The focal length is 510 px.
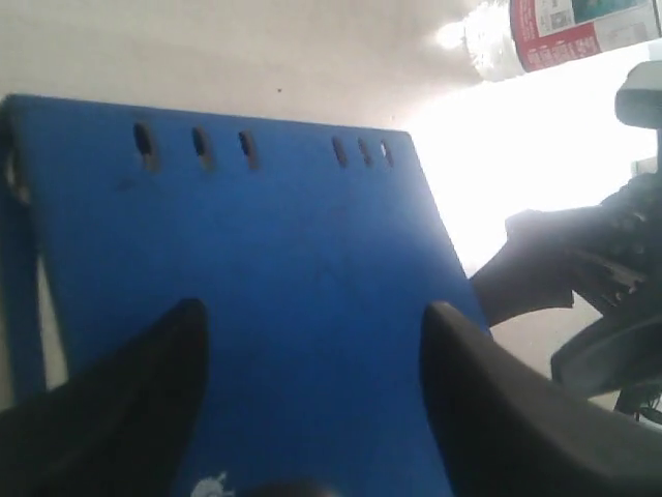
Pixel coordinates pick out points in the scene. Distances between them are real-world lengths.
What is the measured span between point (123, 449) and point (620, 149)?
973 mm

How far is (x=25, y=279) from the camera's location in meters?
0.132

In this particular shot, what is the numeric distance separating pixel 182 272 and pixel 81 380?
0.054m

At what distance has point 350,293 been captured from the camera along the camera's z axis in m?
0.175

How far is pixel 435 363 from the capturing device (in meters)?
0.112

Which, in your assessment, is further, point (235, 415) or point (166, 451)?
point (235, 415)

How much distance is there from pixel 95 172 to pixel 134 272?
26 mm

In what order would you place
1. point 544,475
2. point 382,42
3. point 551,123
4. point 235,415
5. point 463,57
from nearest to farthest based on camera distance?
point 544,475 < point 235,415 < point 382,42 < point 463,57 < point 551,123

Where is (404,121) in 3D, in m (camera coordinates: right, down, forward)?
(0.045, -0.061, 0.302)

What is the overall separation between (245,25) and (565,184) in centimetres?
47.5

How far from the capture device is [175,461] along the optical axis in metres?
0.099

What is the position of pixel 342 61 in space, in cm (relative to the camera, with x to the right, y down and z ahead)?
(0.7, -8.3, 25.8)

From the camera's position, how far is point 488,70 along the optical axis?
389mm

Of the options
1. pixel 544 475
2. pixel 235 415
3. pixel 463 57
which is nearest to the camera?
pixel 544 475

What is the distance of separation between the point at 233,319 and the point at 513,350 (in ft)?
1.070

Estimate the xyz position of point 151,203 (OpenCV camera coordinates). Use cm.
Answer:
(-4.6, -0.6, 13.1)

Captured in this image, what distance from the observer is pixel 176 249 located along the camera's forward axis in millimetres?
132

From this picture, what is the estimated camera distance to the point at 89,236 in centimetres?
11.8

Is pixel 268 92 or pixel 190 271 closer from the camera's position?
pixel 190 271

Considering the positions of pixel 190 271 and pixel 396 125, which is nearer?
pixel 190 271

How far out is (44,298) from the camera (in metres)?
0.134

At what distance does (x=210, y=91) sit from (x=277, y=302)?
8.7 centimetres

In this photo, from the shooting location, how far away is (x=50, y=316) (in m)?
0.135
